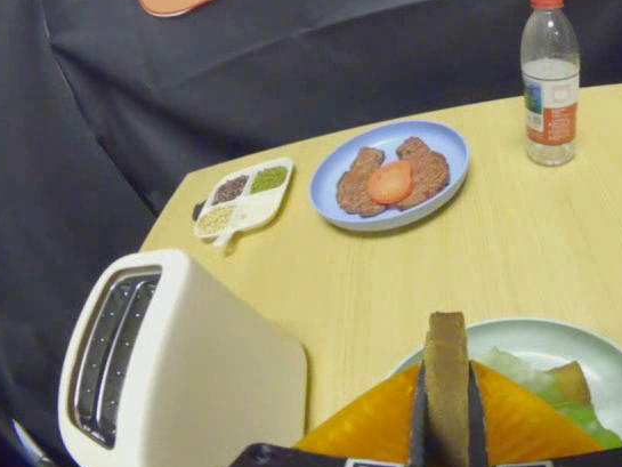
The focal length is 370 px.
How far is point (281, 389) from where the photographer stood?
0.803 feet

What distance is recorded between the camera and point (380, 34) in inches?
22.63

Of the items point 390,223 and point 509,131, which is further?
point 509,131

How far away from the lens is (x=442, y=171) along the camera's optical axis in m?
0.405

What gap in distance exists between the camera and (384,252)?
1.243 feet

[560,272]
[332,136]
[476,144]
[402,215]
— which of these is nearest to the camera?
[560,272]

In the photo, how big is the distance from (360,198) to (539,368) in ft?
0.974

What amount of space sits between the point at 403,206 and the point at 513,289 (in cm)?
16.8

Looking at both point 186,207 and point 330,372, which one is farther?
point 186,207

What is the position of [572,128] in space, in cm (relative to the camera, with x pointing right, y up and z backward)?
(27.8, 13.5, -31.2)

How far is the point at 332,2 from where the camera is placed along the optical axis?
1.796 feet

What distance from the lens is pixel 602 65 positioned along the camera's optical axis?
47.6 cm

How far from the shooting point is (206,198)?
634 millimetres

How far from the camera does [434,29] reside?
0.539 metres

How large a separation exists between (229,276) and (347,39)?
509 millimetres

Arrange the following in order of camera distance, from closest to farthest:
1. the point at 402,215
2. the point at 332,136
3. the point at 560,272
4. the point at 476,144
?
the point at 560,272 < the point at 402,215 < the point at 476,144 < the point at 332,136

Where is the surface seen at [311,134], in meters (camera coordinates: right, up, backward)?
(-0.009, 0.235, -0.756)

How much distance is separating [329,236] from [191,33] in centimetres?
58.1

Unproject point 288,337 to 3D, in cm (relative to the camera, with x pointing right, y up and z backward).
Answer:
(-2.3, -9.2, -28.2)

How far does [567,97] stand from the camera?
0.924ft

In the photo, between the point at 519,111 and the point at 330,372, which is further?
the point at 519,111

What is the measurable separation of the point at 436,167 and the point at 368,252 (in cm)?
14.6

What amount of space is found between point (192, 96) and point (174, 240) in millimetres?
368
